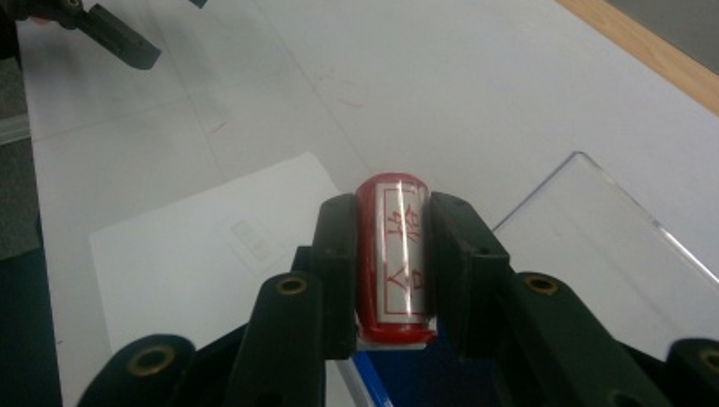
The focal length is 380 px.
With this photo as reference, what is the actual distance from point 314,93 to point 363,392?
0.220 meters

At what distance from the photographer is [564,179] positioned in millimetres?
272

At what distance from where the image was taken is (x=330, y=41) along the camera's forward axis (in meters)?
0.340

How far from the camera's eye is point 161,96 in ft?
0.940

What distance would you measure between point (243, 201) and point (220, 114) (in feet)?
0.272

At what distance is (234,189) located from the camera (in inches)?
9.64

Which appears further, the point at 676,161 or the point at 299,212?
the point at 676,161

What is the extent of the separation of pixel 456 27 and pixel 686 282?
0.280 m

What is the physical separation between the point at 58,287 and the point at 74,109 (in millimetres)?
140

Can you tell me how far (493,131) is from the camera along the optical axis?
0.965 feet

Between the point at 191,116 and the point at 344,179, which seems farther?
the point at 191,116

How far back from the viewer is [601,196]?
0.267 m

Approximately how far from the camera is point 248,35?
0.334 meters

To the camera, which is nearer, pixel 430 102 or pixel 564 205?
pixel 564 205

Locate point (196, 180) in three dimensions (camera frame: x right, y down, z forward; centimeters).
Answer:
(-10.7, -1.5, 24.8)

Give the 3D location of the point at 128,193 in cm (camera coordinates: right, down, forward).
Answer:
(-14.7, -0.7, 23.9)

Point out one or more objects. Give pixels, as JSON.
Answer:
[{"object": "red cylindrical stamp", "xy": [395, 257]}]

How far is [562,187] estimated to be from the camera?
10.57 inches
